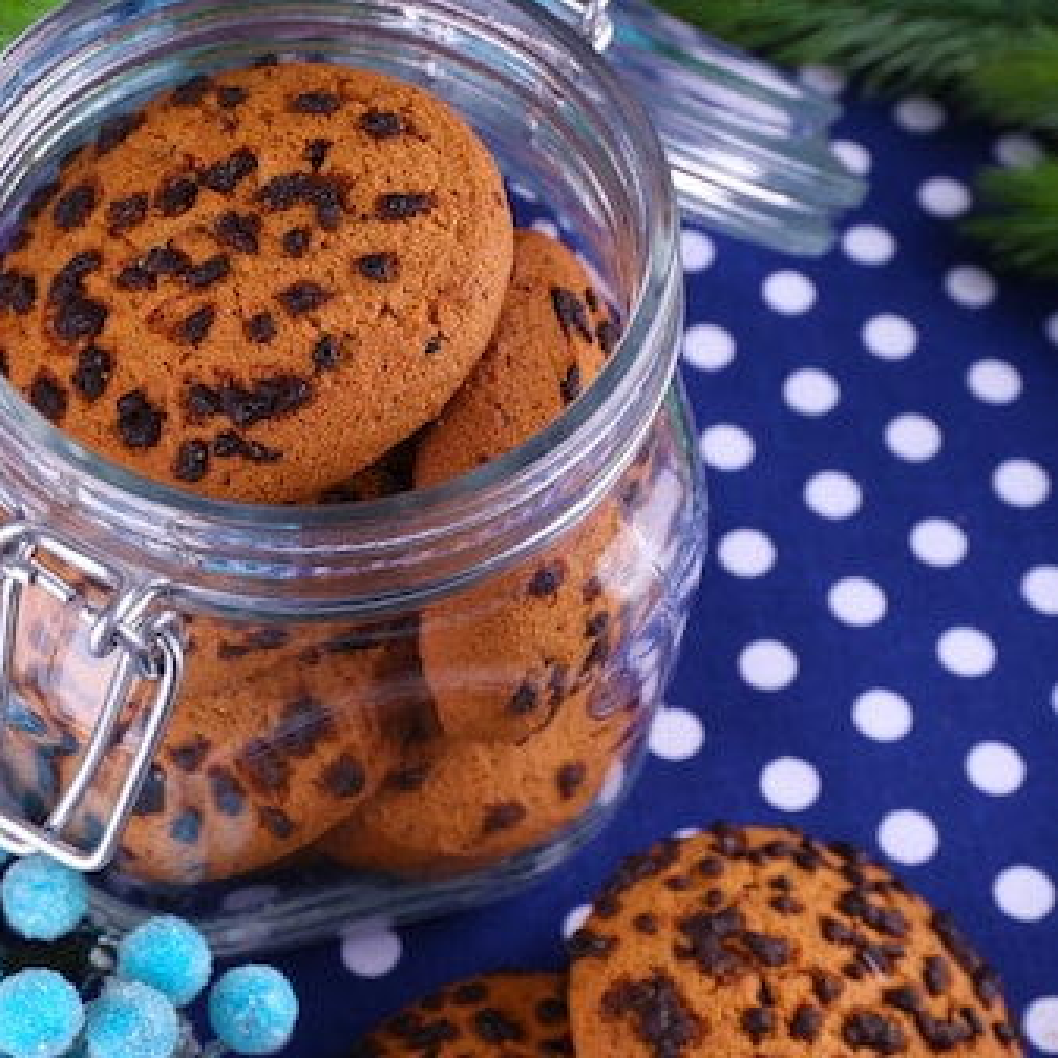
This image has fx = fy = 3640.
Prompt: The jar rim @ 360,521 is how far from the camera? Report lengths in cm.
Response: Looks like 45.2 centimetres.

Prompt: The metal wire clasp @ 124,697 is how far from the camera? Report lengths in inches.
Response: 18.2 inches, roughly.

